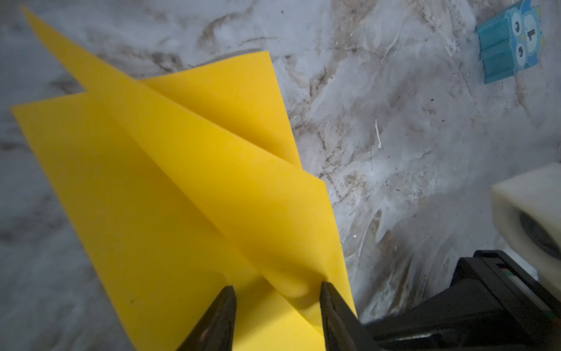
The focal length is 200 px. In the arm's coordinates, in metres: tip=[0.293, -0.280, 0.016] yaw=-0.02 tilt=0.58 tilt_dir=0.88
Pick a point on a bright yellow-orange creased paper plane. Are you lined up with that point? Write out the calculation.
Bright yellow-orange creased paper plane: pixel (195, 206)
Where the gripper would land: (268, 289)
Error right in the picture: about -0.035 m
Error up in the picture: about 0.042 m
Picture right, in the arm's axes = (cos(yaw), sin(yaw)) = (cos(-0.02), sin(-0.02)) = (1.000, -0.020)
Picture up, in the arm's axes = (-sin(yaw), cos(yaw)) = (0.020, 1.000)
Move = error right * picture right + error up * picture up = -0.035 * (1.000, -0.020) + 0.042 * (0.020, 1.000) = (-0.034, 0.043) m
New position = tip + move = (0.293, -0.280) + (-0.034, 0.043) = (0.259, -0.237) m
Length of the move = sqrt((-0.034)^2 + 0.043^2) = 0.055 m
Lined up (within 0.02 m)? 0.055 >= 0.02, so no
